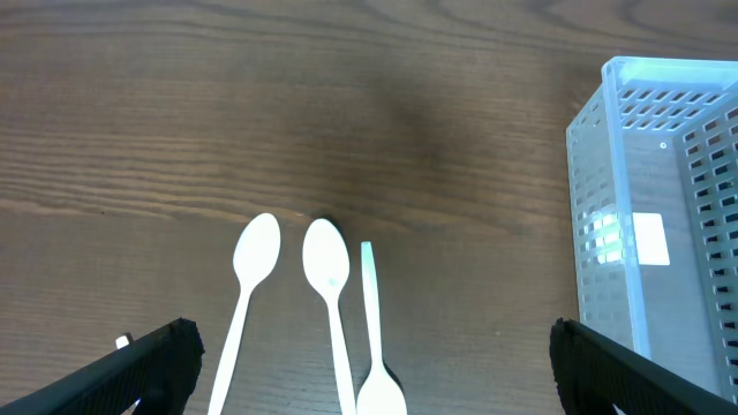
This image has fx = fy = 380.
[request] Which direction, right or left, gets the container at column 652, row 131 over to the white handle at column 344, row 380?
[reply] left
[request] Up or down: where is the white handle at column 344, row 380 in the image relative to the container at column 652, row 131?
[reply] down
